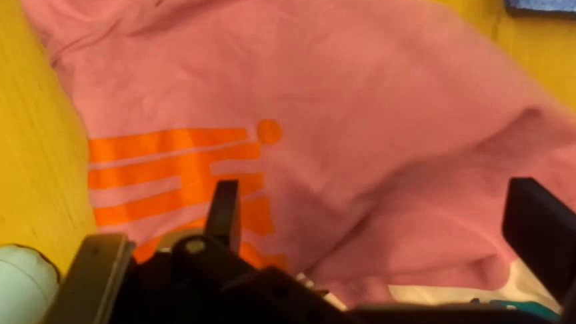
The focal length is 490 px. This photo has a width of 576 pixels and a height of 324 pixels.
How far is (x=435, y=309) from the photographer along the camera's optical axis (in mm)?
97

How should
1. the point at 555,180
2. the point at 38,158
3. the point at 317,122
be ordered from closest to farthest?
the point at 555,180 < the point at 317,122 < the point at 38,158

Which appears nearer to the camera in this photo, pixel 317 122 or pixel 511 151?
pixel 511 151

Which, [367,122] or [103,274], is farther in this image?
[367,122]

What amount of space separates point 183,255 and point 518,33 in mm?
217

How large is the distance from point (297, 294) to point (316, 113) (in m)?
0.167

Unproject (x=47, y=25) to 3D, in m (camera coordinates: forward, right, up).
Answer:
(0.260, -0.129, 0.073)

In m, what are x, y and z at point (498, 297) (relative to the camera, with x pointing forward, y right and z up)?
(0.270, 0.115, -0.074)

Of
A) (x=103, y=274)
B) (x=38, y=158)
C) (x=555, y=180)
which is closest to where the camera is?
(x=103, y=274)

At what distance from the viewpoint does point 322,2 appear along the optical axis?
0.782ft

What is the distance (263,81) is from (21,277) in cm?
29.3

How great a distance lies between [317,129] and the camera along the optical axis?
25.3 cm

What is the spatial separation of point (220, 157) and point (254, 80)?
4.6cm

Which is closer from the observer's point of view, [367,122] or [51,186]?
[367,122]

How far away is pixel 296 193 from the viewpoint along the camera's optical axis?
0.261 m

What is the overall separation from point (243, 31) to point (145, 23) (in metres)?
0.053

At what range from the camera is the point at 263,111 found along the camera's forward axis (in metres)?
0.260

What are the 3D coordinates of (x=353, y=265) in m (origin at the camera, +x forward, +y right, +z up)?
(0.260, 0.035, -0.054)

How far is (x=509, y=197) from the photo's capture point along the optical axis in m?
0.160

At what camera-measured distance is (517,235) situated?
155 mm

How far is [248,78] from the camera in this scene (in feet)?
0.842

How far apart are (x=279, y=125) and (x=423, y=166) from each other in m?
0.077

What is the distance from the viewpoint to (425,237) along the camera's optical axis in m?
0.242
